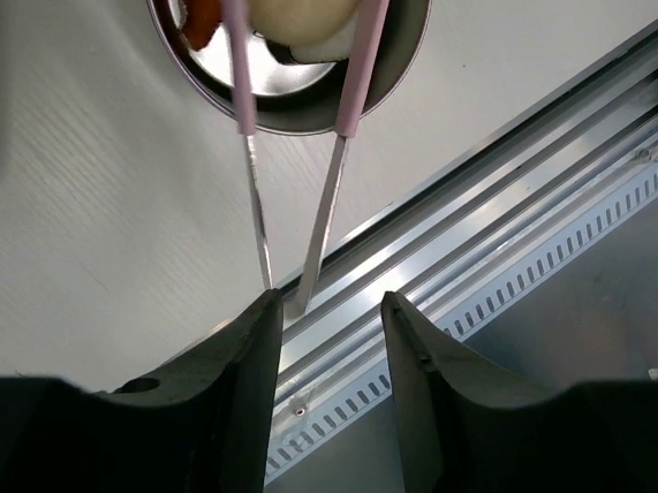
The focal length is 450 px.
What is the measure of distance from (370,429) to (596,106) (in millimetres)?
317

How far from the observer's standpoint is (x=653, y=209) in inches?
16.00

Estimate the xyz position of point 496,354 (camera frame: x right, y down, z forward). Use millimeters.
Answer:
(153, 98, 406)

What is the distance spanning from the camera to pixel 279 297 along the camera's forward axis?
0.449ft

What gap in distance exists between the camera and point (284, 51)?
9.07 inches

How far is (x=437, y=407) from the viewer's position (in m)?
0.071

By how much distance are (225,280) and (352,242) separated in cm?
8.7

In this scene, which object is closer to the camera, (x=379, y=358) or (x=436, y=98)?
(x=436, y=98)

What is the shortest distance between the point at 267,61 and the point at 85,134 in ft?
0.319

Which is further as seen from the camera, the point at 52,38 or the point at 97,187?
the point at 97,187

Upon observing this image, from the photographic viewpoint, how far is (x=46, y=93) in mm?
209

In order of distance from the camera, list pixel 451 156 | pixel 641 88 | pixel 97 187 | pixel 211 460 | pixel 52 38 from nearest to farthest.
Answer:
pixel 211 460, pixel 52 38, pixel 97 187, pixel 451 156, pixel 641 88

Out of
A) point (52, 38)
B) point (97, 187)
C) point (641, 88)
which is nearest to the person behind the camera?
point (52, 38)

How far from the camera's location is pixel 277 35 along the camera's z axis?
17.4cm

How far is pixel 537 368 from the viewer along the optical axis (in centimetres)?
43.7

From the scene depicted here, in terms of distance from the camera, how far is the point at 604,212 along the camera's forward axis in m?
0.383

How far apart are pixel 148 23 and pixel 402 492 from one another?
44.4cm

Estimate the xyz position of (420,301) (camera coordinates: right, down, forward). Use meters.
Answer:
(0.071, 0.042, 0.347)

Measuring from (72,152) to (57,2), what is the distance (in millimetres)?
66

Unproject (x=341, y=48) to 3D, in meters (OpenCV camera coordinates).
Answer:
(0.006, -0.097, 0.219)

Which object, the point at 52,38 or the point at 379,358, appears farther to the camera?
the point at 379,358

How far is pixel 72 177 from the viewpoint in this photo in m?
0.227

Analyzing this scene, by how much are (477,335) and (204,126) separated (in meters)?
0.283
